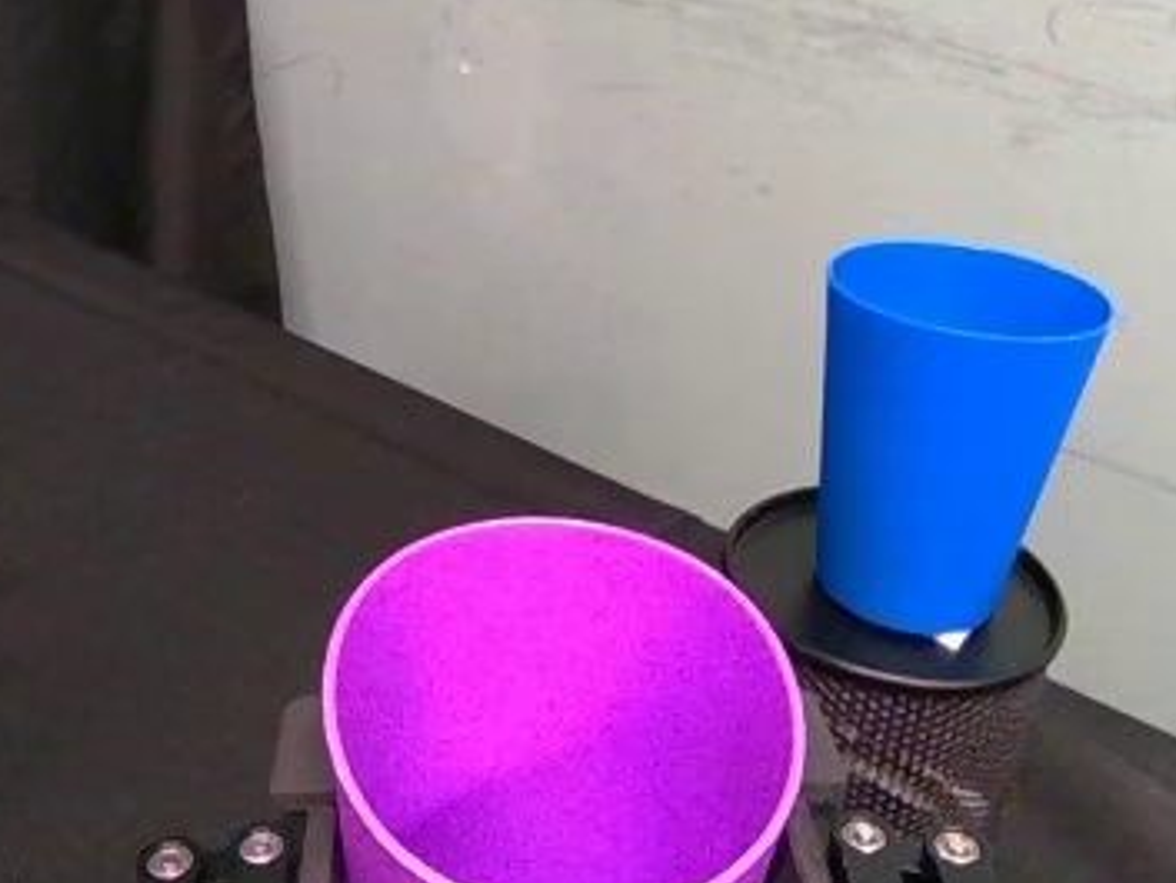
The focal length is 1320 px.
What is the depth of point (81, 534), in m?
0.500
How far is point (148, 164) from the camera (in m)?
0.960
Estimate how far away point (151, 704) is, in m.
0.416
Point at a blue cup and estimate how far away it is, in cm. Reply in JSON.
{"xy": [964, 348], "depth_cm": 27.8}
